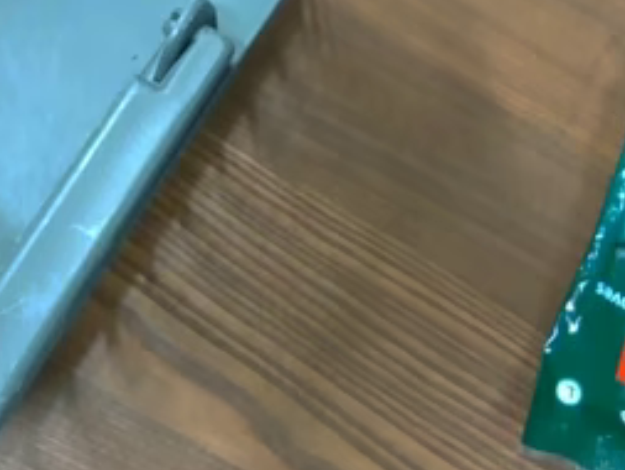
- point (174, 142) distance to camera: 168 millimetres
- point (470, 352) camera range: 464 millimetres
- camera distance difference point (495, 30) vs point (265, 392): 90 millimetres
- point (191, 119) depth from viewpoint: 172 millimetres
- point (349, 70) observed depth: 495 millimetres
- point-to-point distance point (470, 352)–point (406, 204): 93 millimetres
